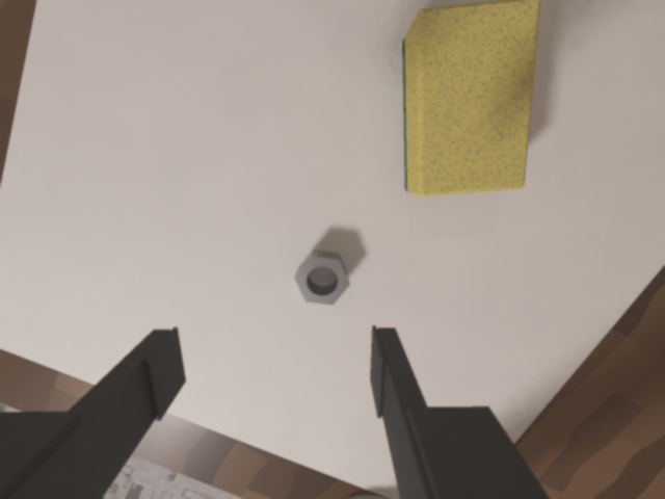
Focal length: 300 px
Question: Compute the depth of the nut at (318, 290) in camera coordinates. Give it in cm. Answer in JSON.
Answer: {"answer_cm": 20.7}

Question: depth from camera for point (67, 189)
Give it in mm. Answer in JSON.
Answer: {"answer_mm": 198}

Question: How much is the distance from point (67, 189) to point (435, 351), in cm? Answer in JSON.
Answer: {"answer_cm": 28.2}

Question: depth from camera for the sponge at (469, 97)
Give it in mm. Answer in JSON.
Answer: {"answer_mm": 150}

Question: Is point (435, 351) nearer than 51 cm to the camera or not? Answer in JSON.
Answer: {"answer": true}

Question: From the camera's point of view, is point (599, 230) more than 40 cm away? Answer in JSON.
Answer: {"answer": false}

